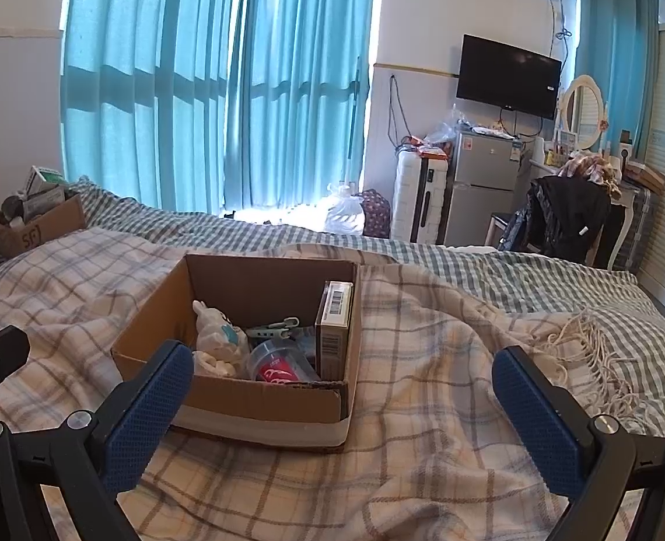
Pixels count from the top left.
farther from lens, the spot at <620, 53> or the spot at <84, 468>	The spot at <620, 53>.
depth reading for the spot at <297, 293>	43.6 cm.
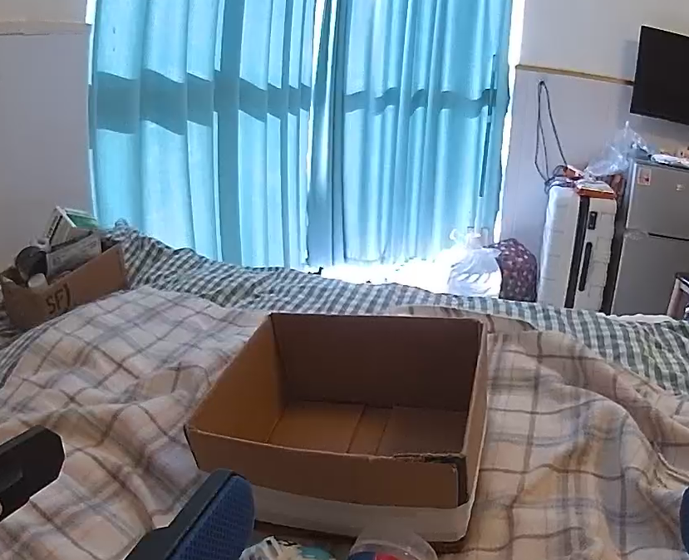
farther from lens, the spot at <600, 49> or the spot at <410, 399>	The spot at <600, 49>.
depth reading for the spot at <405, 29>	232.4 cm.
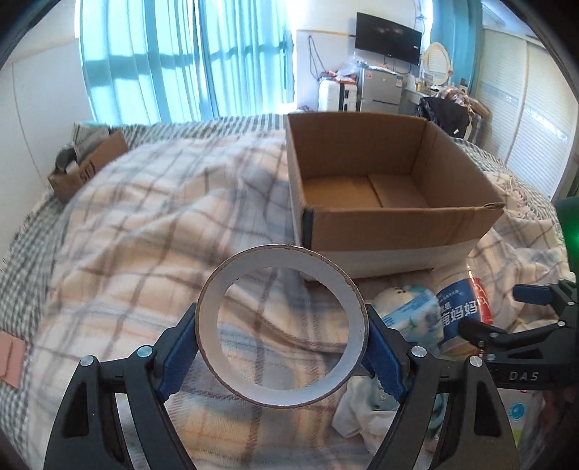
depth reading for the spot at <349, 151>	28.6 cm.
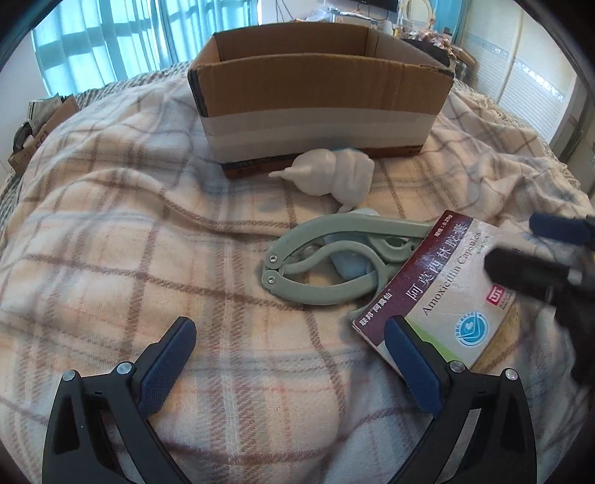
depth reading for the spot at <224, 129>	14.6 cm.
